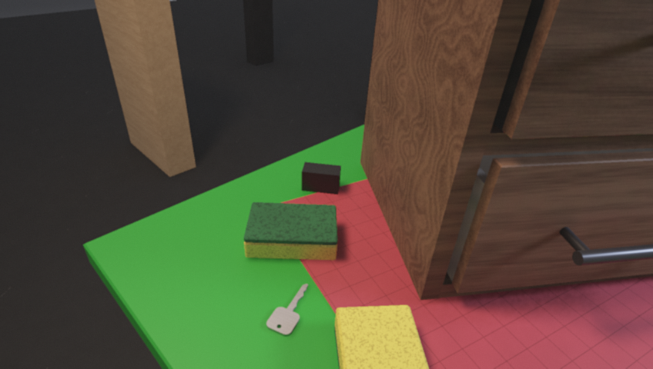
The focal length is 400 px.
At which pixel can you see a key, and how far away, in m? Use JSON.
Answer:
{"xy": [286, 316], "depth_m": 0.341}

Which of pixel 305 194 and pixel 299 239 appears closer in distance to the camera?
pixel 299 239

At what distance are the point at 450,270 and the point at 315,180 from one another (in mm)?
193

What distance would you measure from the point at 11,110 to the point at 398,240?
2.391 metres

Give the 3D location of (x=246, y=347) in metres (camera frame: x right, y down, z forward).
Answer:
(-0.064, 0.129, 0.319)

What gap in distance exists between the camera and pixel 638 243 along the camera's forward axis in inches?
13.78

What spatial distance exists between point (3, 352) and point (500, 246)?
3.921 feet

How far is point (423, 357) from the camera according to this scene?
11.34 inches

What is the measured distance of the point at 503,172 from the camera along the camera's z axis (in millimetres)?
279

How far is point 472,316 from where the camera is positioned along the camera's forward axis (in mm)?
353

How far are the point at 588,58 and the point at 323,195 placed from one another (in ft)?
1.017

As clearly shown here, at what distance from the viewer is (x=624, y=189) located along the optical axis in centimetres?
30.8

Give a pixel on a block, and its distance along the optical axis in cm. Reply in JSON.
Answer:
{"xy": [320, 177], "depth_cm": 48.2}

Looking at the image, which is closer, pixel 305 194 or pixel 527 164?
pixel 527 164

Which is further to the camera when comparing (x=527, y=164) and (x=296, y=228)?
(x=296, y=228)

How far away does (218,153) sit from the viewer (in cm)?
181.0

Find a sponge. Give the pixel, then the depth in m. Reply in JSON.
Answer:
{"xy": [291, 231], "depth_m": 0.393}

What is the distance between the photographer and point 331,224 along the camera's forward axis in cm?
40.5

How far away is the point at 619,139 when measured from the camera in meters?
0.295

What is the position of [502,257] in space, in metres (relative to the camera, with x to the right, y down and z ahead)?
(0.144, 0.060, 0.332)
